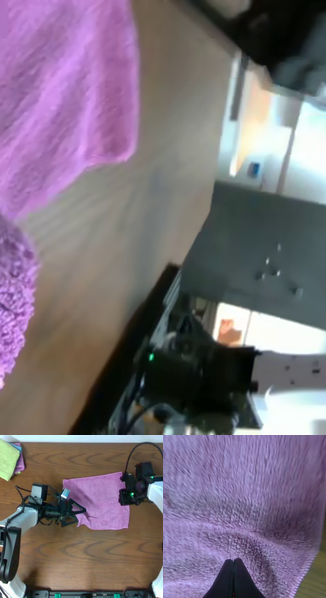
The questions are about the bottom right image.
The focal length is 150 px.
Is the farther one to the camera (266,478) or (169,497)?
(169,497)

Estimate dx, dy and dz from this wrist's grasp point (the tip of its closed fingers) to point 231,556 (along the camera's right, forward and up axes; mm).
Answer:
(-3, 47, -4)

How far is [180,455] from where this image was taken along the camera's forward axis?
0.442 ft

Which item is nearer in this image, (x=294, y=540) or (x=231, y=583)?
(x=231, y=583)

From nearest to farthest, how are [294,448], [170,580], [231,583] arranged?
[231,583], [294,448], [170,580]

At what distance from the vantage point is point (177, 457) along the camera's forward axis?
135mm

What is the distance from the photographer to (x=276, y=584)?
136 mm

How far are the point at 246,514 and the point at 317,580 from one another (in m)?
0.081

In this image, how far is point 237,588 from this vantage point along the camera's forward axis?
61mm

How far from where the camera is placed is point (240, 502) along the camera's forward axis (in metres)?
0.130

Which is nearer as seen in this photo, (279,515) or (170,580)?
(279,515)

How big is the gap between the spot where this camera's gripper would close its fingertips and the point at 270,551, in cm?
4.9

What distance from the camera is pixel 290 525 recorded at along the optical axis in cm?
12.6

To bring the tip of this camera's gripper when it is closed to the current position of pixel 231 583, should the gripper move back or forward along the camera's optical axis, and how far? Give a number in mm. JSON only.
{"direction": "back", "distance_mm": 28}

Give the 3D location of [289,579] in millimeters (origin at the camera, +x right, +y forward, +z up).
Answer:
(39, 133, -55)

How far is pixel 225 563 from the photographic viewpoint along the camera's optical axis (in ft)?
0.277

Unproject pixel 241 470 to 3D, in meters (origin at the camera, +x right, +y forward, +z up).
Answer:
(-0.003, 0.125, 0.039)

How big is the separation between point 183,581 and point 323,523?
0.151 m

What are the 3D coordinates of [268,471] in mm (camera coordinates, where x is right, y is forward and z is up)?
(19, 121, 36)

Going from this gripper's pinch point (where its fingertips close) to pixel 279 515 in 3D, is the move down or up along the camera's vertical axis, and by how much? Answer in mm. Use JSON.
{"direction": "up", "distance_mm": 35}

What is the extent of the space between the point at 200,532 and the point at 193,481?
5.1 cm

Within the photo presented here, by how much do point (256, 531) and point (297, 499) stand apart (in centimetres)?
4.3

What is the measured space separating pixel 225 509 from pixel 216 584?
0.265 ft

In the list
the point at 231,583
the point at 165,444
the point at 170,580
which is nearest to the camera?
the point at 231,583

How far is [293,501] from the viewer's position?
0.122m

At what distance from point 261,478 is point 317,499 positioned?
0.046m

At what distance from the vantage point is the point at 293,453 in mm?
114
